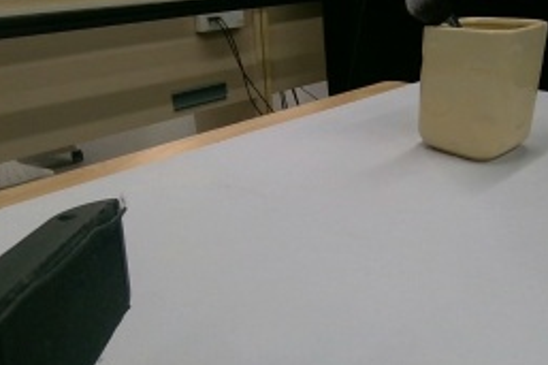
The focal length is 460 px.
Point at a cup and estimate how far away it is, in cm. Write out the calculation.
Pixel: (480, 69)
Endpoints: (420, 83), (537, 91)
Size in pixels = sqrt((537 - 420)**2 + (91 - 83)**2) = 117 px
True size ~ 9.8 cm
Distance = focal length * true size / size in pixels = 460 * 9.8 / 117 = 38.5 cm
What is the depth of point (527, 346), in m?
0.210
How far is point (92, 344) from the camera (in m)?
0.079
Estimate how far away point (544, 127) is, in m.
0.471
